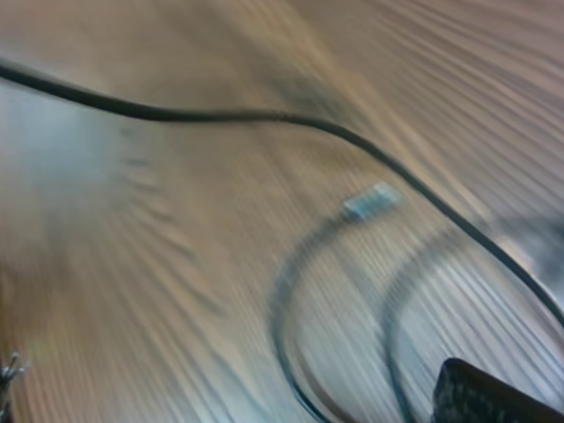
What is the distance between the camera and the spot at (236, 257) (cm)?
30.0
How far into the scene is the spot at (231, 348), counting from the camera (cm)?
28.2
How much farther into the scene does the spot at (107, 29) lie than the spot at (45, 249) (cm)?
5.8
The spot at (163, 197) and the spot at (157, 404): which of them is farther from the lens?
spot at (163, 197)
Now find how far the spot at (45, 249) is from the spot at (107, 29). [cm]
22.5
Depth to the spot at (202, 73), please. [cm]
36.1
